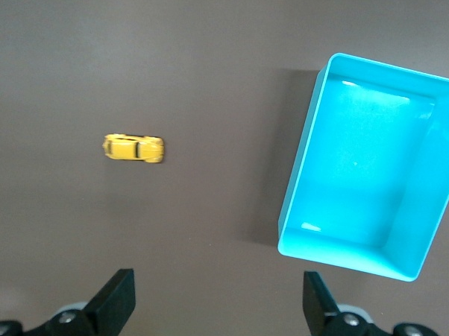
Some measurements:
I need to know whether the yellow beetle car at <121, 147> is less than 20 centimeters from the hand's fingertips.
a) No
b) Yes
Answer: a) No
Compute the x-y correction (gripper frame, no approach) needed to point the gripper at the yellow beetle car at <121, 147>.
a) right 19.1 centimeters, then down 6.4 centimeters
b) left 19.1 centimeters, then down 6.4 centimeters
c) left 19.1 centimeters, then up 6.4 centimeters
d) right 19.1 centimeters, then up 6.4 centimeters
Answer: c) left 19.1 centimeters, then up 6.4 centimeters
